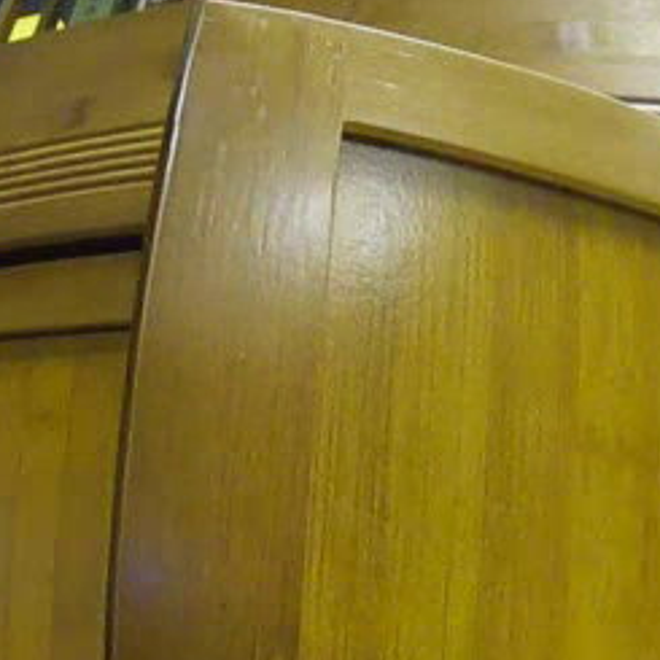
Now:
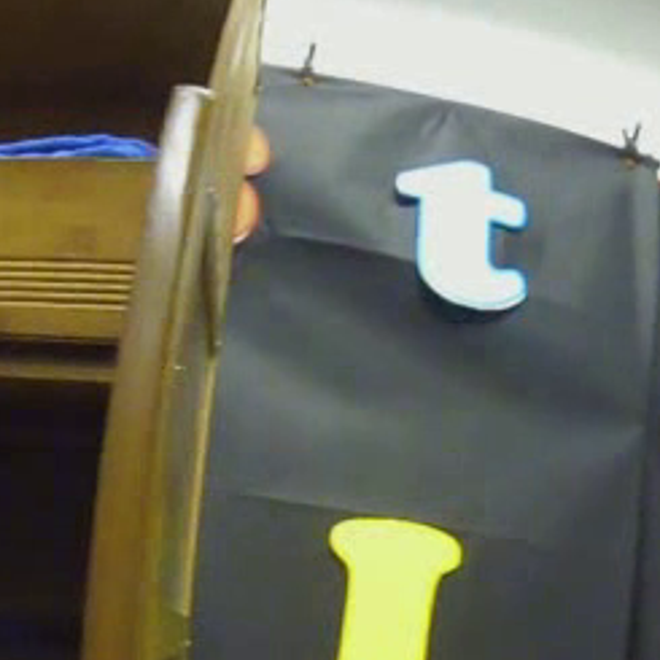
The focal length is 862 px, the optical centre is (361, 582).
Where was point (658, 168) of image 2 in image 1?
out of view
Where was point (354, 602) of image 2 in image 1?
out of view
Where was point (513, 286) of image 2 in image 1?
out of view
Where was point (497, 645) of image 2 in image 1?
out of view
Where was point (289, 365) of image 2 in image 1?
out of view
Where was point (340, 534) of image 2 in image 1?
out of view
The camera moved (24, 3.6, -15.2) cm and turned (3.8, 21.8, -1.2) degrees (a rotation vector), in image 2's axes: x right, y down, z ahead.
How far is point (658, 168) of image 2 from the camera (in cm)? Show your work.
Same point in image 1: out of view, so can't triangulate
Estimated depth ≈ 127.2 cm
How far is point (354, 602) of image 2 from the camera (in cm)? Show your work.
Same point in image 1: out of view, so can't triangulate
Estimated depth ≈ 108.7 cm
